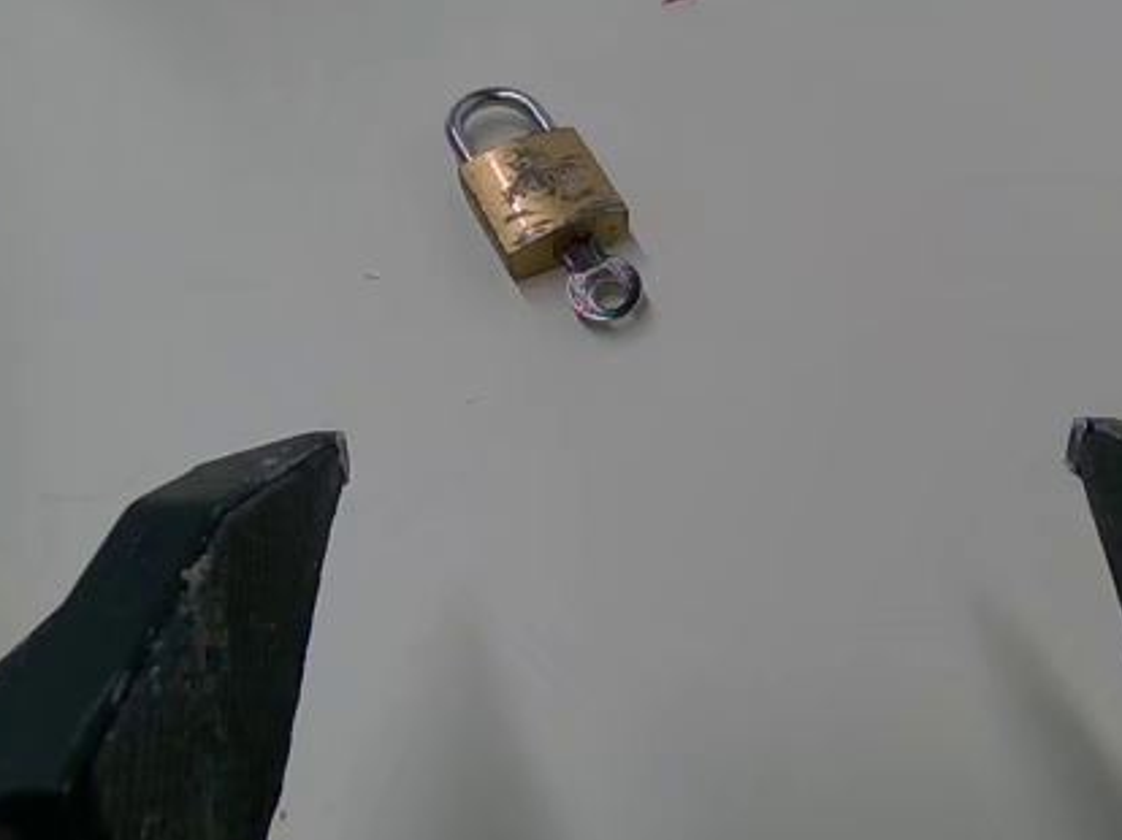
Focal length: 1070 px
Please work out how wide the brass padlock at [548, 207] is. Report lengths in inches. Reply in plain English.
I'd say 1.0 inches.
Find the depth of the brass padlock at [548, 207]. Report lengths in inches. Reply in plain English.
The brass padlock at [548, 207] sits about 7.3 inches away.
